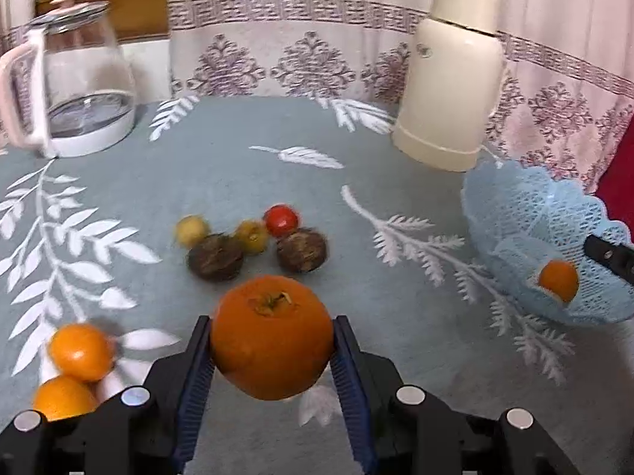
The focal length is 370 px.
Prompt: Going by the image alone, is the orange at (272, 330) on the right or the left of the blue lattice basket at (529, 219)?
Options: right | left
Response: left

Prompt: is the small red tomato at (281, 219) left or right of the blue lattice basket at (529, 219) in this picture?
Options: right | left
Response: left

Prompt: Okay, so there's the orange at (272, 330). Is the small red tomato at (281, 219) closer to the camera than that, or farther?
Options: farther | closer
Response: farther

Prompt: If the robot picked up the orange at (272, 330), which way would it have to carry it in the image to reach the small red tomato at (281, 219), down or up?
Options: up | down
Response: up

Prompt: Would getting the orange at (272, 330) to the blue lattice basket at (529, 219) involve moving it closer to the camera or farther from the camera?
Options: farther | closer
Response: farther

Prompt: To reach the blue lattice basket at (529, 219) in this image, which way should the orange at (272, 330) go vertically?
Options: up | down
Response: up

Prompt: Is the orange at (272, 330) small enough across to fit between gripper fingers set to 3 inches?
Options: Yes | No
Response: Yes

